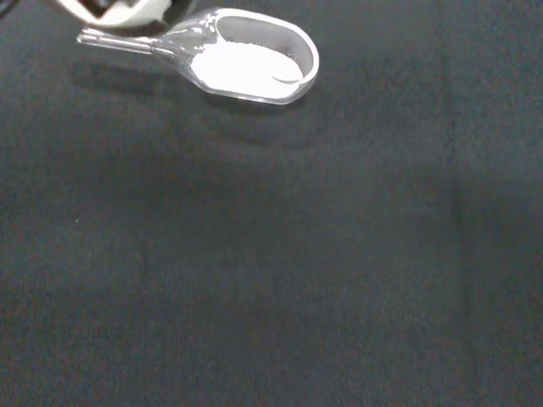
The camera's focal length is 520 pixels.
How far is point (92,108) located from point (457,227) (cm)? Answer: Roughly 15.9 centimeters.
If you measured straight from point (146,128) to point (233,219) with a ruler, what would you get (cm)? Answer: approx 5.7 centimeters
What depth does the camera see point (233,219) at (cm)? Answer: Looks like 20.2 centimeters.
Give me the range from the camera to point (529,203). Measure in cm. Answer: Close to 21.0 centimeters.
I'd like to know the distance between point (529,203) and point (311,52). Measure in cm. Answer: ~10.9 centimeters
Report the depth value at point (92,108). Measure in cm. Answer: It's 22.4 centimeters away.
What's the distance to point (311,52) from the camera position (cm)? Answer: 22.6 centimeters.
